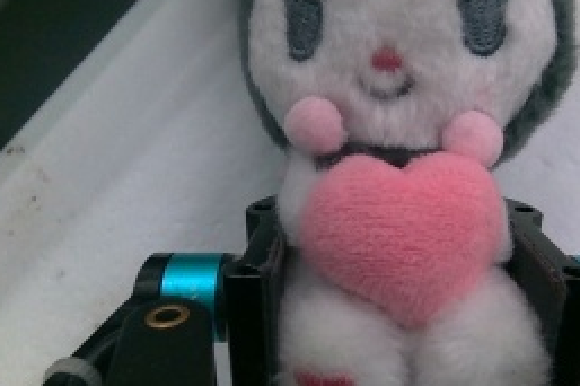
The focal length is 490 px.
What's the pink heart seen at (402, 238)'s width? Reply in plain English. That'd be about 2cm.
